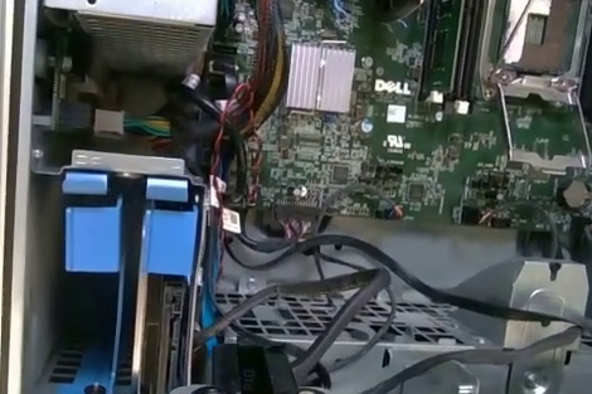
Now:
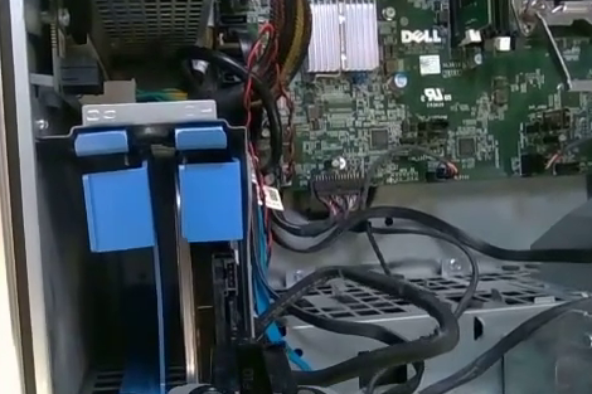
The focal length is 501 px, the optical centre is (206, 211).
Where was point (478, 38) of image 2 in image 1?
[440, 99]
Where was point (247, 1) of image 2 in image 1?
[240, 34]
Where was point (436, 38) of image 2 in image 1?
[406, 90]
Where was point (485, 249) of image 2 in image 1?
[416, 285]
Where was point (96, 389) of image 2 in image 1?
[57, 367]
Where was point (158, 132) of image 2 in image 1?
[133, 176]
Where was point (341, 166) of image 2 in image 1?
[302, 194]
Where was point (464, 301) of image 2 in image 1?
[380, 332]
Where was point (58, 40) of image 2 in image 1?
[59, 84]
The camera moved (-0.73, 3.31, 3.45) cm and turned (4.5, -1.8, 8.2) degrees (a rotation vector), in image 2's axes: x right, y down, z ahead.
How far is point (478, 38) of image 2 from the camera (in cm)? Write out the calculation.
In image 1: (440, 99)
Lens distortion: small
Without the rotation = (440, 99) rotated by (-4.5, 1.8, -8.2) degrees = (440, 105)
Parallax in y = 105 - 38 = 67 px
Pixels from centre = 105 - 211 = -106 px
Depth = (focal length * move down - pixels from centre * move ahead) / parallax = (501 * 3.31 - (-106) * 3.45) / 67 = (1658.31 - (-365.7)) / 67 = 2024.01 / 67 = 30.2 cm
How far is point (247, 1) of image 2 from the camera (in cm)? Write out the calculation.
In image 1: (240, 34)
Lens distortion: small
Without the rotation = (240, 34) rotated by (-4.5, 1.8, -8.2) degrees = (233, 73)
Parallax in y = 73 - 1 = 72 px
Pixels from centre = 73 - 211 = -138 px
Depth = (focal length * move down - pixels from centre * move ahead) / parallax = (501 * 3.31 - (-138) * 3.45) / 72 = (1658.31 - (-476.1)) / 72 = 2134.41 / 72 = 29.6 cm
